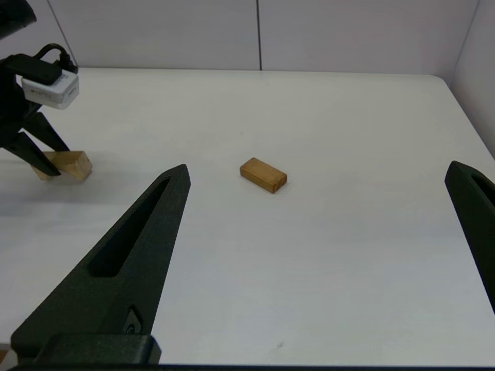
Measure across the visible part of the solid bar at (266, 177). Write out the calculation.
True span ~ 6.2 cm
Edges: (243, 164), (283, 186)
Span in pixels = sqrt((283 - 243)**2 + (186 - 164)**2) = 46 px
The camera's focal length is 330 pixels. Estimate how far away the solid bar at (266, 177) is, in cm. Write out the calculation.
Distance from the camera = focal length * true span / span in pixels = 330 * 6.2 / 46 = 44.5 cm
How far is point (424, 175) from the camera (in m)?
0.457
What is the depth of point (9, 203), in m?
0.414
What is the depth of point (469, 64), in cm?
60.3
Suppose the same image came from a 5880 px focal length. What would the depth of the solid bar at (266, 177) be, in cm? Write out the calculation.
Distance from the camera = focal length * true span / span in pixels = 5880 * 6.2 / 46 = 792.5 cm
